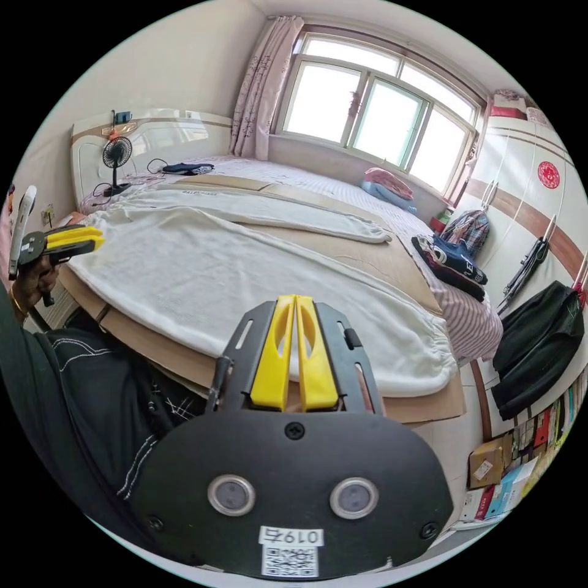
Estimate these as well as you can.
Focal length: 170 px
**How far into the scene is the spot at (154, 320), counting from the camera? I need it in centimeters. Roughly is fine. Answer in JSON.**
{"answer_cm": 25}

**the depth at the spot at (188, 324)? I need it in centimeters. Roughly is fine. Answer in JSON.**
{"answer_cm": 27}

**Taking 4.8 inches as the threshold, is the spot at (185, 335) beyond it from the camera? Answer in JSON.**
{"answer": true}

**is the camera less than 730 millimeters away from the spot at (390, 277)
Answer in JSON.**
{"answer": true}

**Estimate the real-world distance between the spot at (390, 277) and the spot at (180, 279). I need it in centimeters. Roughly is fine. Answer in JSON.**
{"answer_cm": 61}

